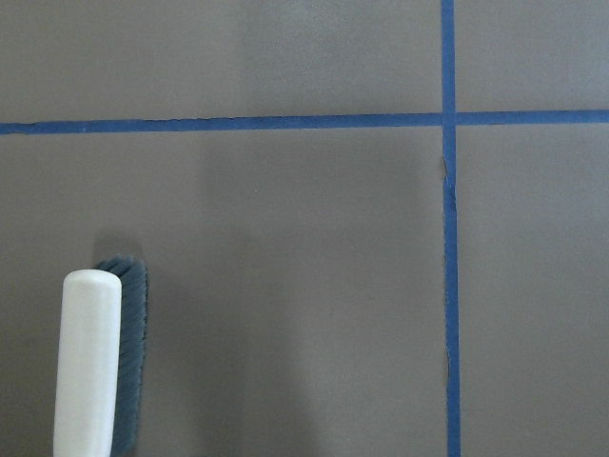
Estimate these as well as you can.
Any idea how far pixel (388, 408) is from pixel (105, 415)?
1) 206 millimetres 2) 335 millimetres
Answer:
1
Need depth of pixel (343, 254) from the camera.
1) 346 millimetres 2) 242 millimetres 3) 169 millimetres 4) 118 millimetres
Answer:
1
How far is pixel (126, 249) from pixel (53, 211)?
1) 67 millimetres 2) 133 millimetres 3) 188 millimetres 4) 94 millimetres
Answer:
1
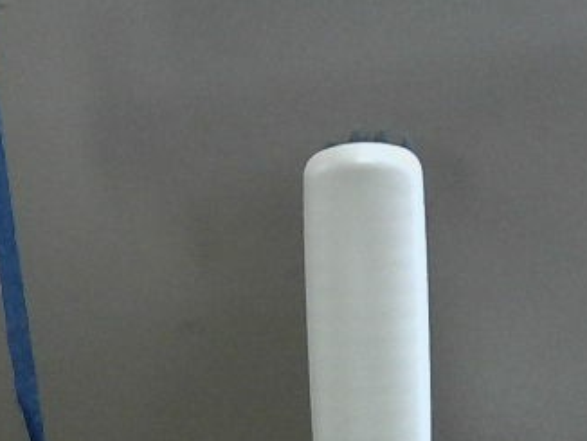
Any idea how far pixel (18, 101) is from pixel (346, 20)?
1) 650 millimetres 2) 138 millimetres 3) 299 millimetres
Answer:
2
Need depth of pixel (445, 175) from the camera.
1) 326 millimetres 2) 223 millimetres
Answer:
1
How far is pixel (27, 126) from pixel (114, 63)?
1) 45 millimetres 2) 24 millimetres
Answer:
1
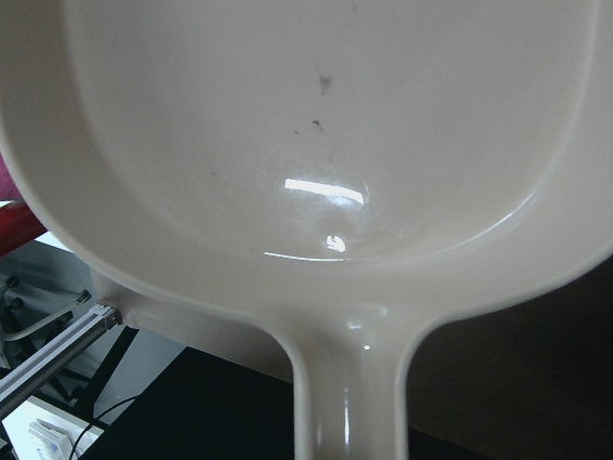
Any idea how far pixel (183, 259) is from pixel (136, 42)?
1) 53 millimetres 2) 82 millimetres
Answer:
2
Need depth of pixel (183, 259) from the camera.
1) 322 millimetres 2) 623 millimetres 3) 167 millimetres 4) 86 millimetres
Answer:
3
How far is pixel (190, 117) from pixel (554, 336)?
1) 434 millimetres 2) 761 millimetres
Answer:
1
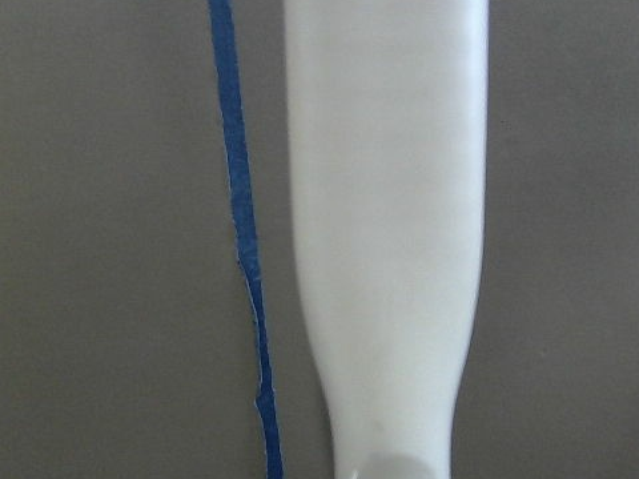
Any idea how far pixel (402, 308) is from pixel (408, 101)?
1) 192 millimetres 2) 387 millimetres 3) 96 millimetres 4) 47 millimetres
Answer:
4
Need depth of pixel (527, 313) from the camera.
1) 266 millimetres 2) 130 millimetres 3) 186 millimetres 4) 380 millimetres
Answer:
1
How far is pixel (627, 335) from pixel (276, 139)?
1) 124 millimetres 2) 174 millimetres
Answer:
2
